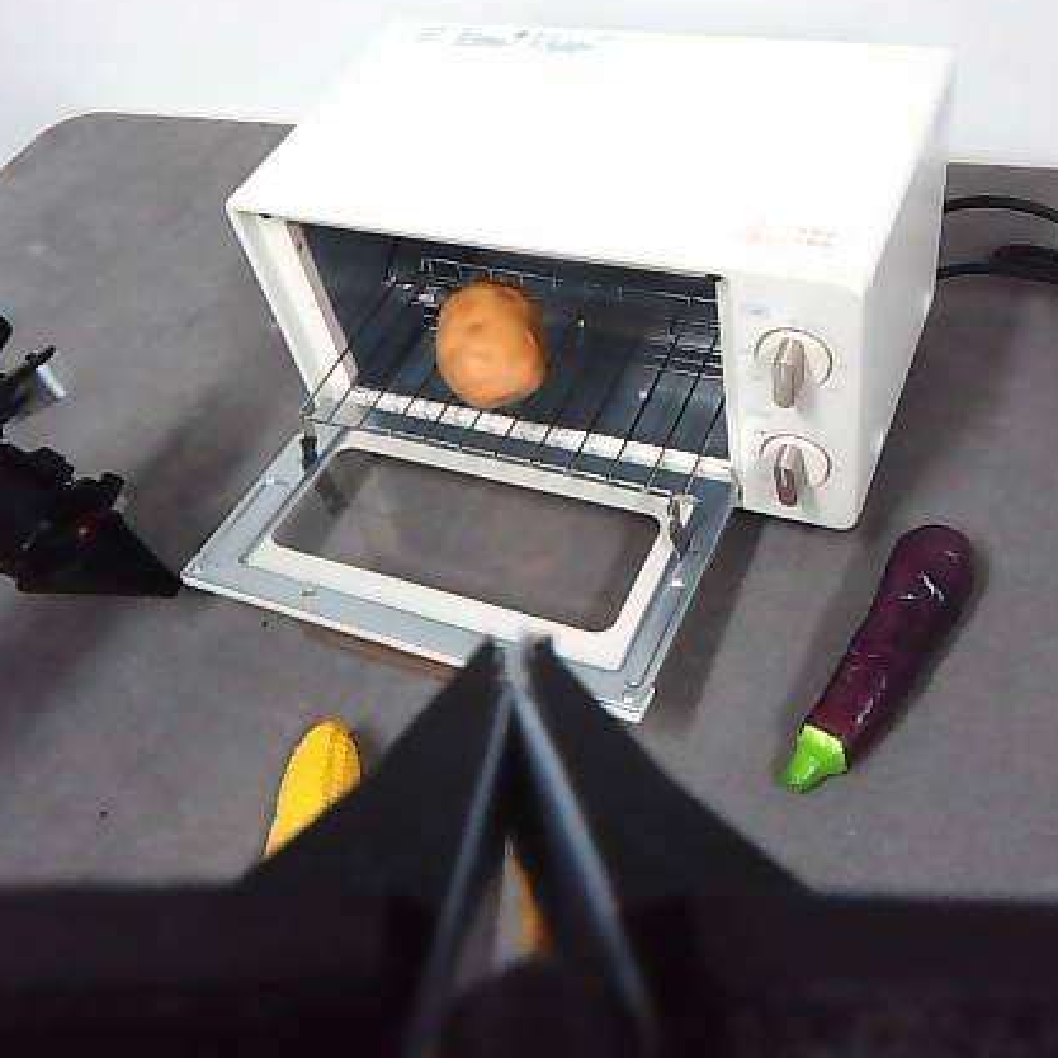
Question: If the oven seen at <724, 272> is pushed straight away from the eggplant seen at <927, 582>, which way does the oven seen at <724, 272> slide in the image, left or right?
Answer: left

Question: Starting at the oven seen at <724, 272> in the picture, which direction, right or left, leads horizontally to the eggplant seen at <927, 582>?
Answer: right

